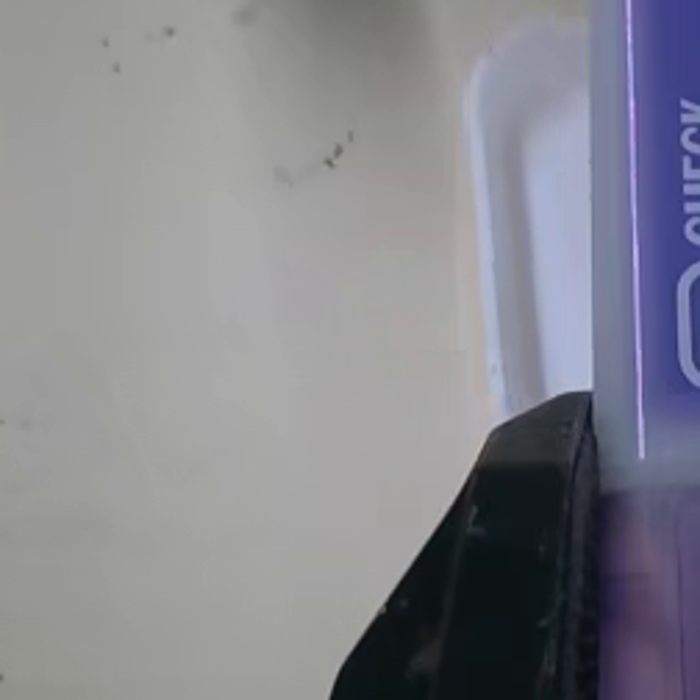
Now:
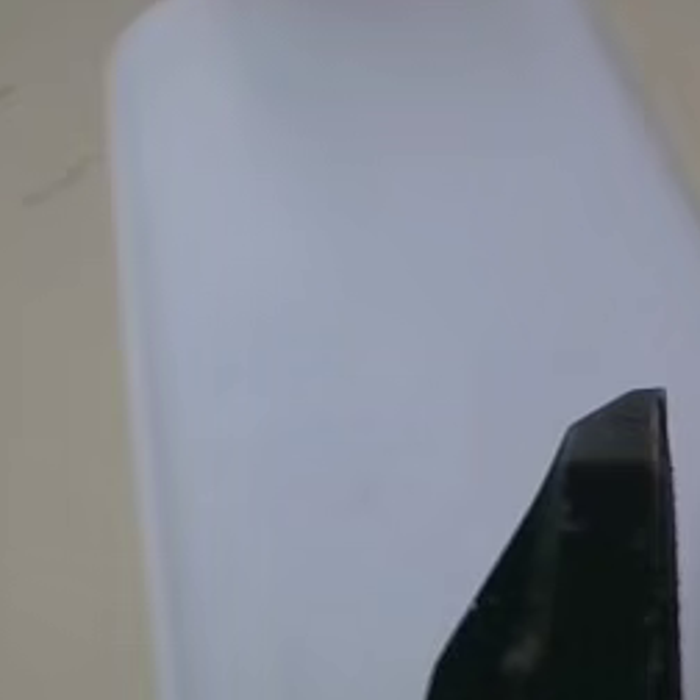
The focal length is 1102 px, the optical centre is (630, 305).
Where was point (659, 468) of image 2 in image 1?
on the gripper
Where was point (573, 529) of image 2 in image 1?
on the gripper
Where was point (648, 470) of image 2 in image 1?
on the gripper
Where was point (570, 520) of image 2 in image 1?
on the gripper
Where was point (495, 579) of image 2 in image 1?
on the gripper
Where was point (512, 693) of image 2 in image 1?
on the gripper
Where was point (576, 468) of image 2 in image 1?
on the gripper
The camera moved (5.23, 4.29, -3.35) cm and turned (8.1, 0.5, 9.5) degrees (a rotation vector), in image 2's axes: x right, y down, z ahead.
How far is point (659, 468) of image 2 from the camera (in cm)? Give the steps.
In image 1: it moves with the camera, so can't triangulate
Estimated depth ≈ 7.8 cm
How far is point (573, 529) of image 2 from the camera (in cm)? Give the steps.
In image 1: it moves with the camera, so can't triangulate
Estimated depth ≈ 7.3 cm
